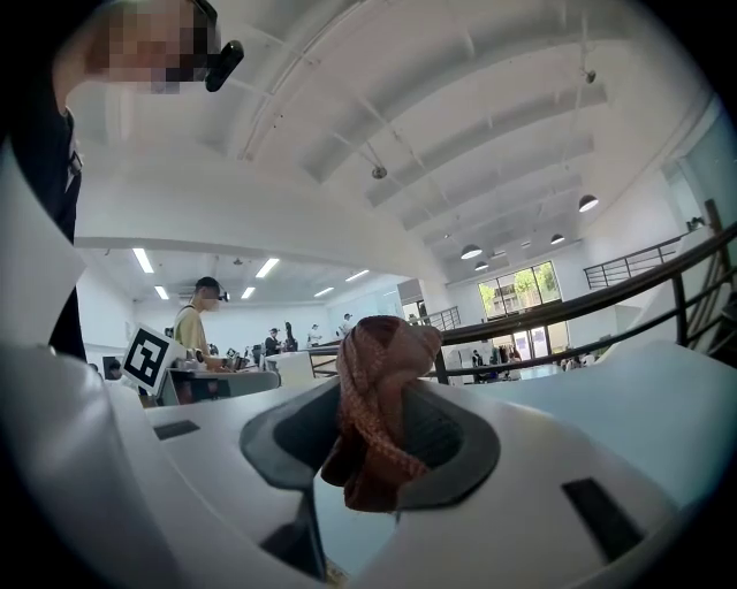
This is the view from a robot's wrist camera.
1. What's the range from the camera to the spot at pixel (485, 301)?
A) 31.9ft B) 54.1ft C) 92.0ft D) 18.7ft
D
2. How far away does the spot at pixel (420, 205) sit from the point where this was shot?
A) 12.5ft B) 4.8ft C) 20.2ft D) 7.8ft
A
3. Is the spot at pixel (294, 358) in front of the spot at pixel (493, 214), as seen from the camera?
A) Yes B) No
A
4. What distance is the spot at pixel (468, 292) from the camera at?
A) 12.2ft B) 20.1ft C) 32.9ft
B
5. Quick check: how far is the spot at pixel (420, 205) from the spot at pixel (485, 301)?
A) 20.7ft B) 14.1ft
B
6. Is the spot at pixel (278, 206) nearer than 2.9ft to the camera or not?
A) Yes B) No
B
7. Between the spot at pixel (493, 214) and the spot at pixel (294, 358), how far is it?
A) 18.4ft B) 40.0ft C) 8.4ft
A
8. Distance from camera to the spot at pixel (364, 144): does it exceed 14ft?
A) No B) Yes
A
